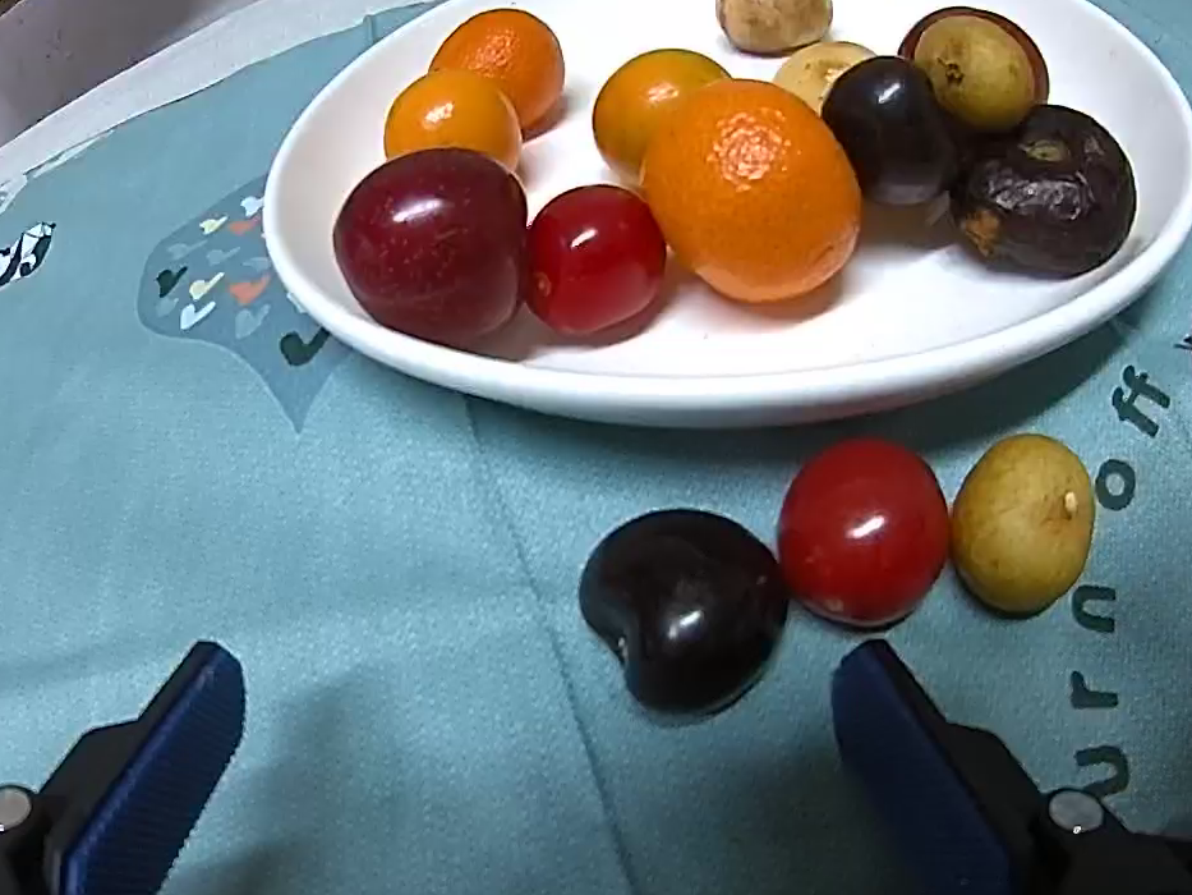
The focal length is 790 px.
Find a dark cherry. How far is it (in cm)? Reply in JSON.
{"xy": [681, 606], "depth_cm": 10.8}
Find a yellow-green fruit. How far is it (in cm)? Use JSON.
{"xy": [1023, 523], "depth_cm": 10.3}
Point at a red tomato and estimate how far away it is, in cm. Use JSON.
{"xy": [860, 529], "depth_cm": 10.8}
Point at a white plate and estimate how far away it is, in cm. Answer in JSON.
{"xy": [1164, 220], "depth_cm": 11.6}
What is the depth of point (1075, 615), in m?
0.106
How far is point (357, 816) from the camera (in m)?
0.116
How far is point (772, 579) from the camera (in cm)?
11.2
